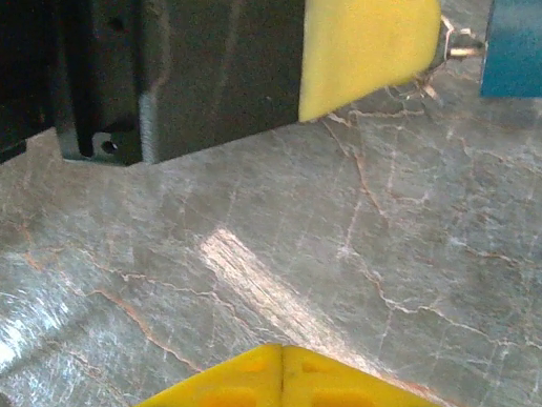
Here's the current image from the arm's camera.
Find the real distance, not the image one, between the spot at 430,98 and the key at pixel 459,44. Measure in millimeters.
19 mm.
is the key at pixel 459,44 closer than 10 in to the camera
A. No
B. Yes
B
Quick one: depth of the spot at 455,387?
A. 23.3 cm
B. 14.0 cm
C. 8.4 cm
B
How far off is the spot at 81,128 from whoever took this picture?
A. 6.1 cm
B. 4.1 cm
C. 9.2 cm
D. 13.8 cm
C
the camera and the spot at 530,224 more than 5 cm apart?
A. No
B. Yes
B
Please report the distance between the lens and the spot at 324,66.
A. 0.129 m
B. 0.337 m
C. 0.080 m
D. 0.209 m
C
